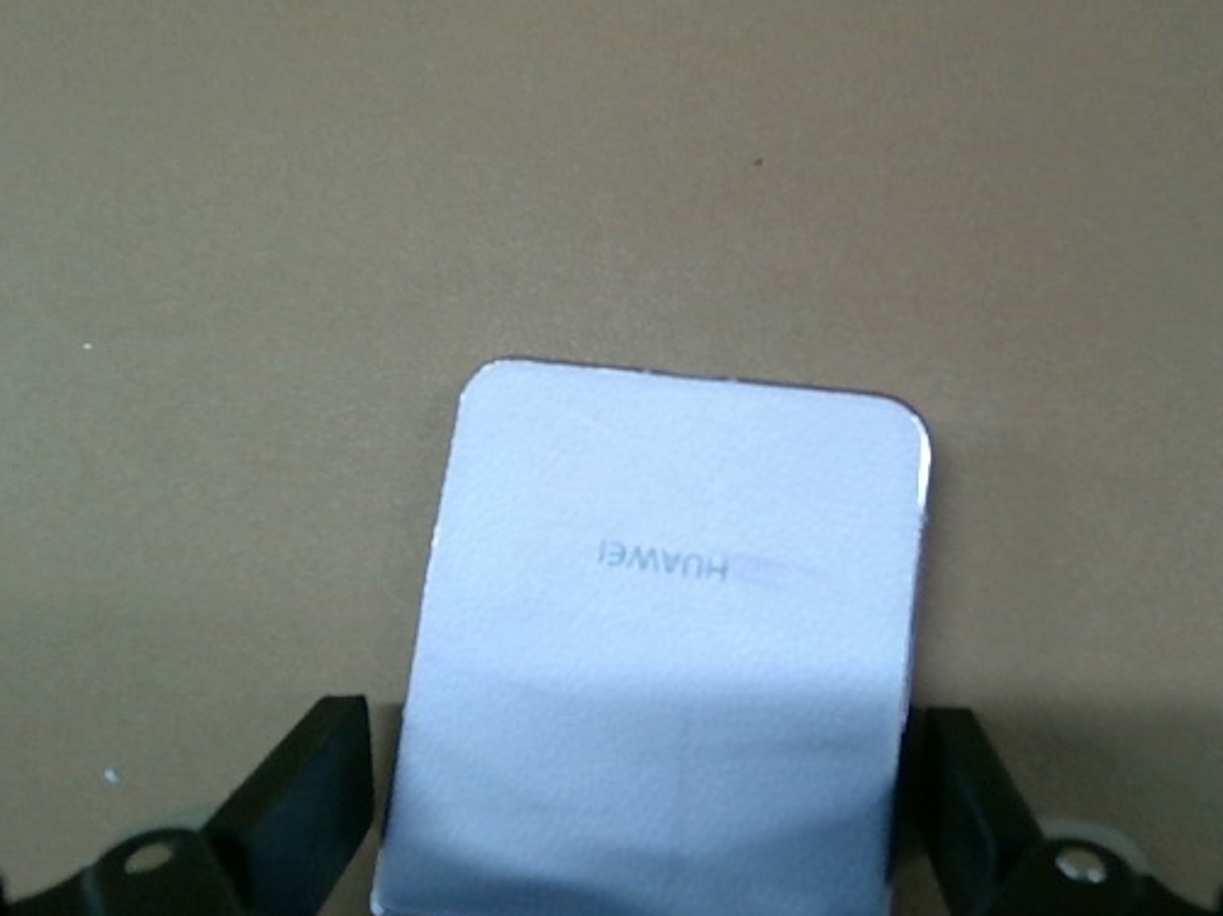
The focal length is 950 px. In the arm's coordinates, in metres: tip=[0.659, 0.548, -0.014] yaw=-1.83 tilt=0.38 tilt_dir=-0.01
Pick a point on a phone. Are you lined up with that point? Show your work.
Phone: pixel (666, 624)
Where the gripper would land: (657, 726)
Error right in the picture ≈ 0.006 m
Error up in the picture ≈ 0.017 m
Picture right, in the arm's axes = (cos(yaw), sin(yaw)) = (cos(-1.83), sin(-1.83)) = (-0.256, -0.967)
Picture up, in the arm's axes = (-sin(yaw), cos(yaw)) = (0.967, -0.256)
Move = error right * picture right + error up * picture up = 0.006 * (-0.256, -0.967) + 0.017 * (0.967, -0.256) = (0.015, -0.010) m
Goal = tip + move = (0.659, 0.548) + (0.015, -0.010) = (0.674, 0.538) m
Length of the move = sqrt(0.015^2 + (-0.010)^2) = 0.018 m
Lined up (within 0.02 m)? 0.018 < 0.02, so yes
